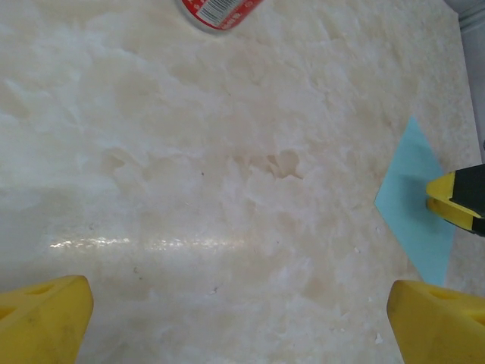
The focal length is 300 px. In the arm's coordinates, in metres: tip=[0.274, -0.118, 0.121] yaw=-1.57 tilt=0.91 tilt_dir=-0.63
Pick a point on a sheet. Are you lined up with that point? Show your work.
Sheet: at (409, 212)
Going straight down, the gripper lands at: (128, 274)
Error right in the image ≈ 0.365 m
Error up in the image ≈ 0.071 m
Image right, in the arm's axes = (cos(yaw), sin(yaw)) = (cos(-1.57), sin(-1.57)) = (0.001, -1.000)
Image up, in the arm's axes = (-sin(yaw), cos(yaw)) = (1.000, 0.001)
Move = error right × image right + error up × image up = 0.365 × (0.001, -1.000) + 0.071 × (1.000, 0.001) = (0.071, -0.365) m
Goal = tip + move = (0.274, -0.118) + (0.071, -0.365) = (0.345, -0.483) m
Length of the move = √(0.071² + (-0.365)²) = 0.372 m
Lined up (within 0.02 m)? 0.372 ≥ 0.02, so no
